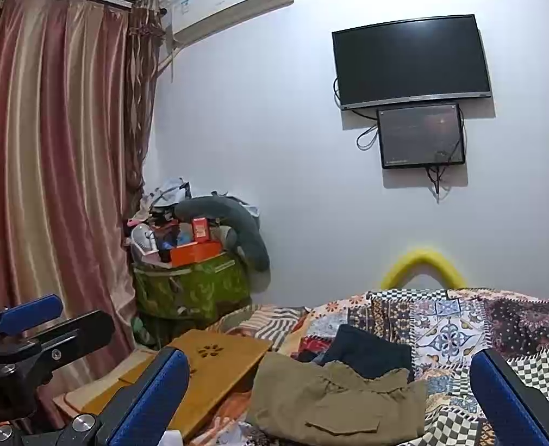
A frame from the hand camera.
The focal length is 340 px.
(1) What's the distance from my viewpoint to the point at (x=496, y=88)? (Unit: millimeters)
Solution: 1241 mm
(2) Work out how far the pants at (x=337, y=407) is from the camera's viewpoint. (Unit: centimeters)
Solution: 48.2 cm
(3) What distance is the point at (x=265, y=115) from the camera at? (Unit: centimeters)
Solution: 184.0 cm
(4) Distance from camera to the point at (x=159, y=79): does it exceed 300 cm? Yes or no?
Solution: no
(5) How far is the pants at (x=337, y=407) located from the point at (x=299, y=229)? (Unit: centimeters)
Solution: 138.4 cm
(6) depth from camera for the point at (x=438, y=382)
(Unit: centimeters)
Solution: 53.3 cm
